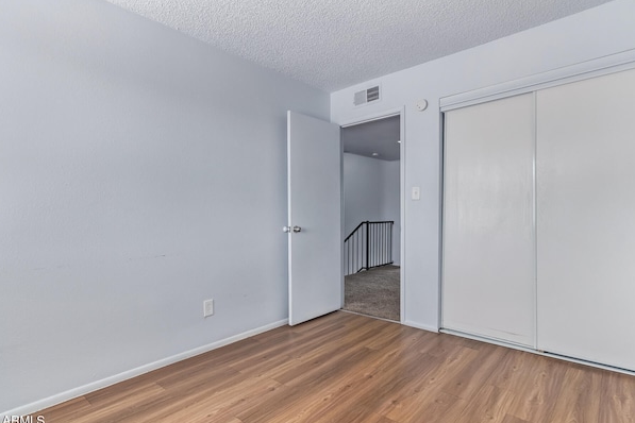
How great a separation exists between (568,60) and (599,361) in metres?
2.08

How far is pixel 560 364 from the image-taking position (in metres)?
2.30

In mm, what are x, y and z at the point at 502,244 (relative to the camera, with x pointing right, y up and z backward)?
(1472, -267, -2657)

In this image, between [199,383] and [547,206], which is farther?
[547,206]

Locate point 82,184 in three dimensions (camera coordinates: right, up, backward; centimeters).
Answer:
(-139, 16, -191)

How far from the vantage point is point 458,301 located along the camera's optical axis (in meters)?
2.87

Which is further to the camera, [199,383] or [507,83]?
[507,83]

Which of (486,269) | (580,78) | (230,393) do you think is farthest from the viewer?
(486,269)

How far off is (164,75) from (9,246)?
1402 mm

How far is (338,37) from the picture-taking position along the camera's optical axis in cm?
251

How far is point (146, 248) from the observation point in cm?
218

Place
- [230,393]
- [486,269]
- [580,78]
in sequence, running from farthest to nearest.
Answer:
[486,269]
[580,78]
[230,393]

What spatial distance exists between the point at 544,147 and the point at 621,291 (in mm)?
1078

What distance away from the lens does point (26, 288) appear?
171cm

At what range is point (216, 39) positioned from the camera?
8.23 feet

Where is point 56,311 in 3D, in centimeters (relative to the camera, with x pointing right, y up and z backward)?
(-147, -57, -181)

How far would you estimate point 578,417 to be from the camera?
1714 millimetres

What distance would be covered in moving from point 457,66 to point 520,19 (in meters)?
0.54

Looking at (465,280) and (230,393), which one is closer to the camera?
(230,393)

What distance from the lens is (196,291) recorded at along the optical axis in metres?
2.46

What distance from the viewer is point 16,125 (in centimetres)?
169

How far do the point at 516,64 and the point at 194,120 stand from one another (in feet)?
8.15

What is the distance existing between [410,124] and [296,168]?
44.9 inches
